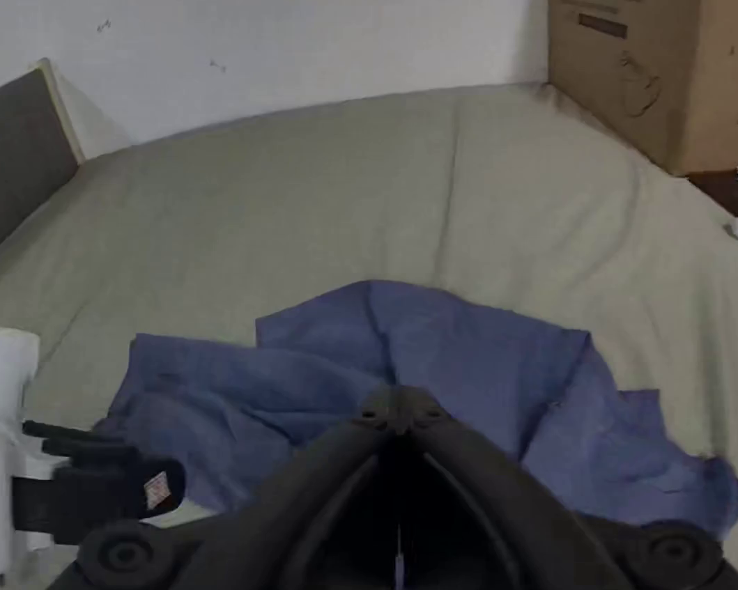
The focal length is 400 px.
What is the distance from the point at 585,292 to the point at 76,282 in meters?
0.703

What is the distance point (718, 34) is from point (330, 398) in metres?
0.705

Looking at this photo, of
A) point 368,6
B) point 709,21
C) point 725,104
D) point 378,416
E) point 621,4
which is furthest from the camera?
point 368,6

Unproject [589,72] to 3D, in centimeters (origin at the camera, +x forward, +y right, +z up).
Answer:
(68.9, 49.4, 48.2)

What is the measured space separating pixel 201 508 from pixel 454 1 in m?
1.108

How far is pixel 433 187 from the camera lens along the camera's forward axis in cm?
55.9

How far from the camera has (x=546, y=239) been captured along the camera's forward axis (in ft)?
1.435

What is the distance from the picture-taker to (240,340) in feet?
1.309

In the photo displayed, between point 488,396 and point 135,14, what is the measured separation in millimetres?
1225

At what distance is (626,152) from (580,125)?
0.483 feet

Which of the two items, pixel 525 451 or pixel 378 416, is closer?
pixel 378 416

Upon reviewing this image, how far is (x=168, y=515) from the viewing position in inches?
10.37

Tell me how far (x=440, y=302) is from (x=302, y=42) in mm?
857

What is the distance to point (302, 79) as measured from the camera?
3.104 feet

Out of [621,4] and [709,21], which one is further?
[621,4]

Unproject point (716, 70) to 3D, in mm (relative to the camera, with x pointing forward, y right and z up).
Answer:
(370, 528, 315)

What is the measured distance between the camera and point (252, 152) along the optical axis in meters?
0.774

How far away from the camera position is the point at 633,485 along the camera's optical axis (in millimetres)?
228

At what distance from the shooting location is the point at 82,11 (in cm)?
75.0

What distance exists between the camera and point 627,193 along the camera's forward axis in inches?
18.83

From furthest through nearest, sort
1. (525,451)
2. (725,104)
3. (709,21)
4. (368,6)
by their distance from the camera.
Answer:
(368,6) > (725,104) > (709,21) > (525,451)

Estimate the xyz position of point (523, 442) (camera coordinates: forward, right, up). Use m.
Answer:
(0.275, 0.113, -0.115)

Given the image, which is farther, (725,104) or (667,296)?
(725,104)
